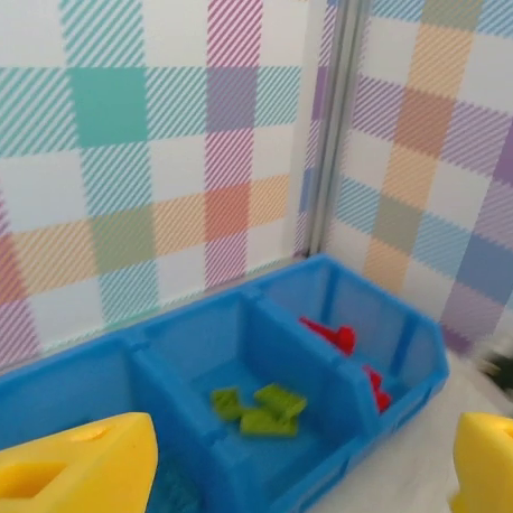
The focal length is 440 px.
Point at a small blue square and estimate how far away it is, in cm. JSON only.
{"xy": [491, 268], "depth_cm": 67.0}
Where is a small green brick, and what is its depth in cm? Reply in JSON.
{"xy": [281, 402], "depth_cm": 51.4}
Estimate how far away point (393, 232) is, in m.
0.780
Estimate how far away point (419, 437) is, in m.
0.532
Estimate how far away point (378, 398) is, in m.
0.526
